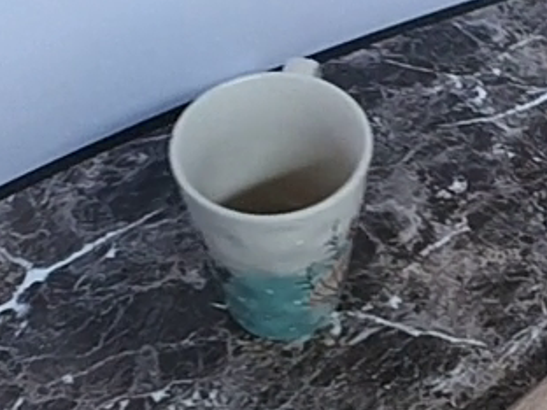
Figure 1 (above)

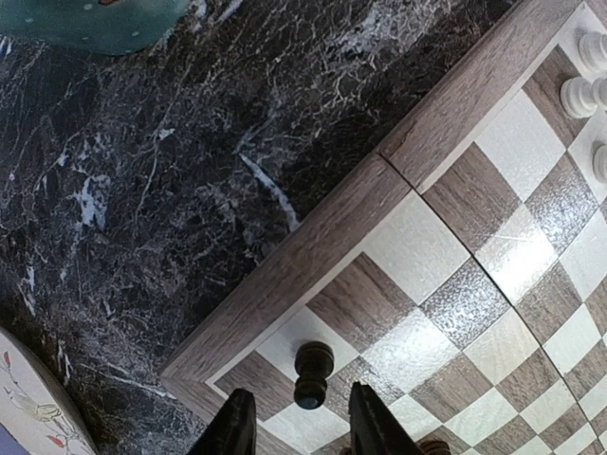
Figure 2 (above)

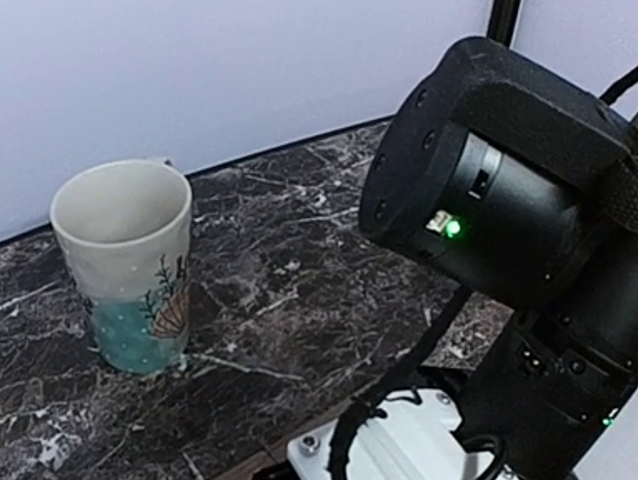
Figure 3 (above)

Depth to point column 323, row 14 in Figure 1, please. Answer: ~52.7 cm.
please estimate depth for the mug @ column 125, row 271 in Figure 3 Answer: ~33.0 cm.
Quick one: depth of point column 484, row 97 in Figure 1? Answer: ~48.3 cm.
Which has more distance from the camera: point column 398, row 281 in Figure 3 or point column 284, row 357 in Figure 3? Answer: Point column 398, row 281 in Figure 3.
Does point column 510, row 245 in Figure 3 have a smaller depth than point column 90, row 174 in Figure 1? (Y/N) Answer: Y.
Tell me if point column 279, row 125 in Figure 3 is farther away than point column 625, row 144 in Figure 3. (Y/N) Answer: Y.
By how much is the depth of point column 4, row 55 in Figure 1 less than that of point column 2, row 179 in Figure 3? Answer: 9.8 cm.
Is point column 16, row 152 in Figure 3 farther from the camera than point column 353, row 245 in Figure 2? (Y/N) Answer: Y.
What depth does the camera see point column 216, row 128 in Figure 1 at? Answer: ~30.5 cm.
